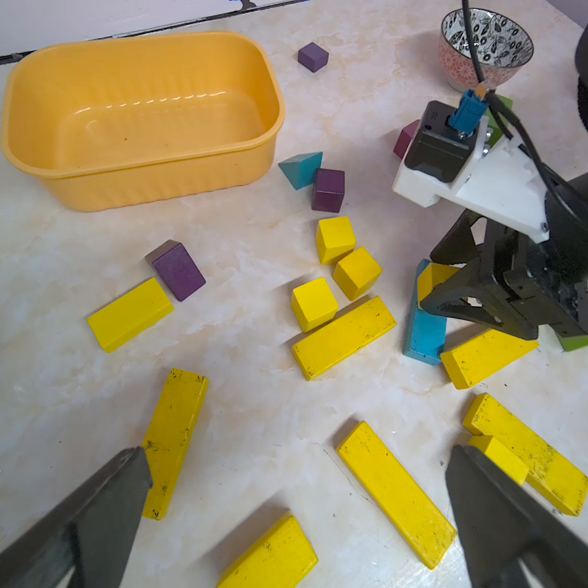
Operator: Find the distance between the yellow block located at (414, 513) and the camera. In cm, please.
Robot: Close to 22.9 centimetres.
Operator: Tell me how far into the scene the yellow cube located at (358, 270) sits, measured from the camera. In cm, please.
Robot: 29.1 centimetres, roughly.
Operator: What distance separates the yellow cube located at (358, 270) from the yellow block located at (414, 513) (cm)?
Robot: Roughly 17.4 centimetres in a straight line.
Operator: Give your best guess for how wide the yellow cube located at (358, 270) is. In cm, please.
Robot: I'd put it at 3.8 centimetres.
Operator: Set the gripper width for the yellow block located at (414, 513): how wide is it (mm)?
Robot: roughly 30 millimetres
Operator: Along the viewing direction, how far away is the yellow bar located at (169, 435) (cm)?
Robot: Its depth is about 23.7 centimetres.
